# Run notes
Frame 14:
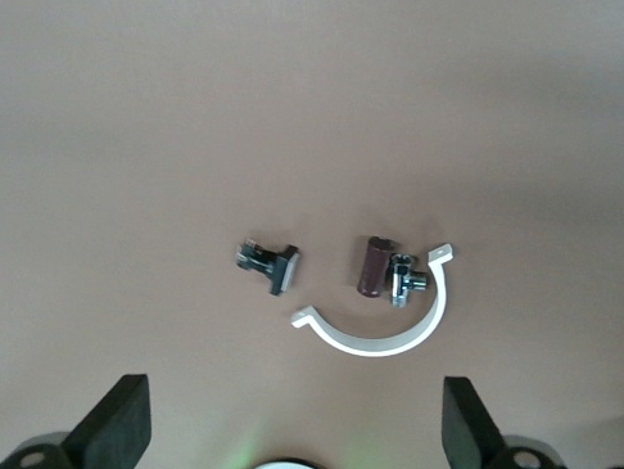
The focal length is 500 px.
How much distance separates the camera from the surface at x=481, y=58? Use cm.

Roughly 45.0cm.

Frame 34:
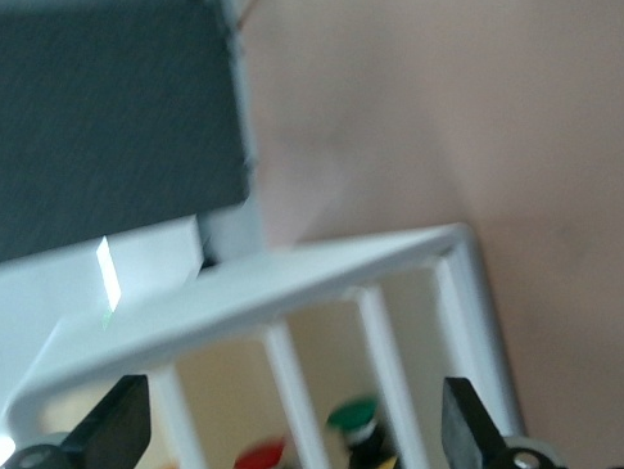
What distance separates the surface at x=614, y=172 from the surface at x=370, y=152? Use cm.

Roughly 22.5cm.

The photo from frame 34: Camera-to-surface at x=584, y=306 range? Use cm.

Roughly 28.3cm.

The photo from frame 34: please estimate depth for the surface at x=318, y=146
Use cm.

Roughly 52.6cm.

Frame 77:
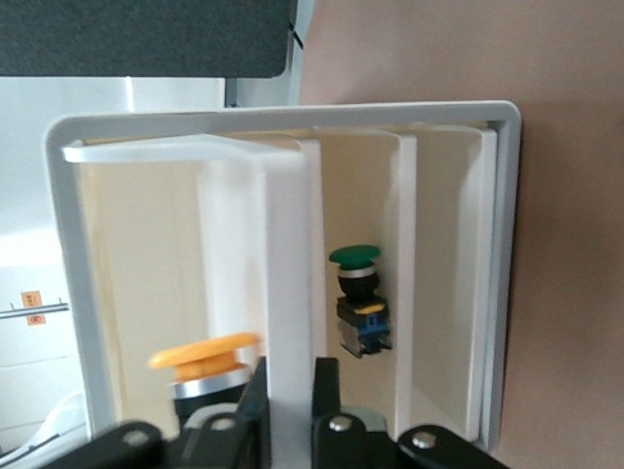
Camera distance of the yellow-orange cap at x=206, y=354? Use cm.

Roughly 21.6cm.

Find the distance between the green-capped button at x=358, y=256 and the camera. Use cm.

Roughly 36.3cm.

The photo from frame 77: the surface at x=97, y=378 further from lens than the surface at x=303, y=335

Yes.

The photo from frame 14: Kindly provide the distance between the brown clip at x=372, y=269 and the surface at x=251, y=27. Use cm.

Roughly 27.2cm.

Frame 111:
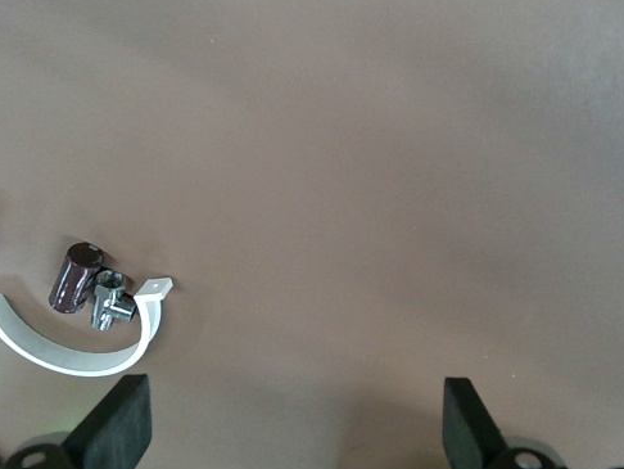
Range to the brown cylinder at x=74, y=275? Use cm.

Roughly 42.3cm.

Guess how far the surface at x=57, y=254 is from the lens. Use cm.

Roughly 44.3cm.

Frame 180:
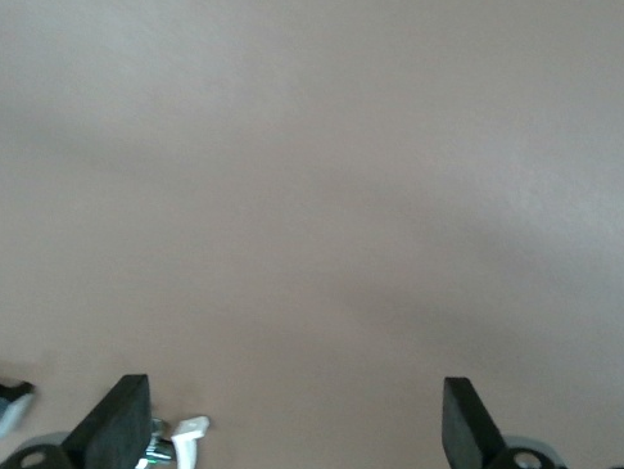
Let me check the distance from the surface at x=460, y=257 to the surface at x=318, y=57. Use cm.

Roughly 21.8cm.

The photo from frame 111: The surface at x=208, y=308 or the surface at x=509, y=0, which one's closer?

The surface at x=509, y=0.

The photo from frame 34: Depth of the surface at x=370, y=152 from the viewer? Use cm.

Roughly 44.2cm.

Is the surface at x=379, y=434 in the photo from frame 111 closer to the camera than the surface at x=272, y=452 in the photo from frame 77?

No.

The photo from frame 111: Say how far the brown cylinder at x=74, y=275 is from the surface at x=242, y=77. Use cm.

Roughly 22.2cm.

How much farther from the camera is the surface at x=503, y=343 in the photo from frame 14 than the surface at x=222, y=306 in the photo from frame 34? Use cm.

26.7cm.

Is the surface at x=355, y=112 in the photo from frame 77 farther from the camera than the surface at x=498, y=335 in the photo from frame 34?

No.

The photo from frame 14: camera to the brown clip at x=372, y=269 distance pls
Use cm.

Roughly 53.2cm.

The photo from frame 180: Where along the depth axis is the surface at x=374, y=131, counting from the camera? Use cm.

Roughly 42.8cm.

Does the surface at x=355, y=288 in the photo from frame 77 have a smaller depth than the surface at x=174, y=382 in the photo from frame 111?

Yes.

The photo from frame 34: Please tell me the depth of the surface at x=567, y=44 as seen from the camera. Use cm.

Roughly 24.8cm.

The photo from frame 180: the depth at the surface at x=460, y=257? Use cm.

Roughly 45.2cm.

